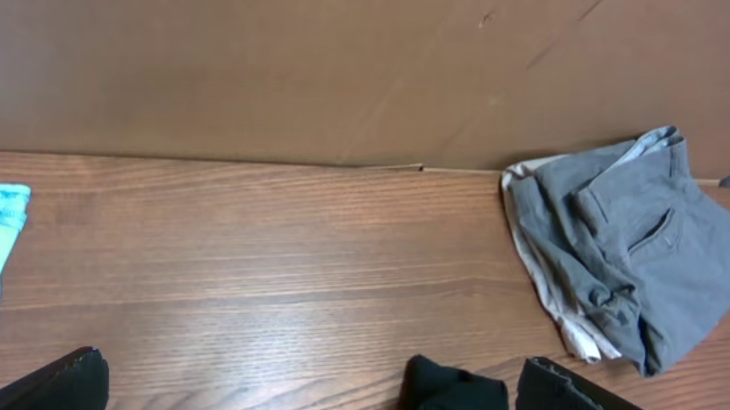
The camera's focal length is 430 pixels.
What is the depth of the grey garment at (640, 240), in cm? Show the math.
Real size ~ 27.6 cm
Opposite edges: (581, 153), (704, 335)
Apparent size = sqrt((704 - 581)**2 + (335 - 153)**2) = 220 px
Depth = focal length * real size / apparent size = 430 * 27.6 / 220 = 53.9 cm
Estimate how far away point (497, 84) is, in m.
0.458
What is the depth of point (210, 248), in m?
0.476
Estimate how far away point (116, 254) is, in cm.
44.4
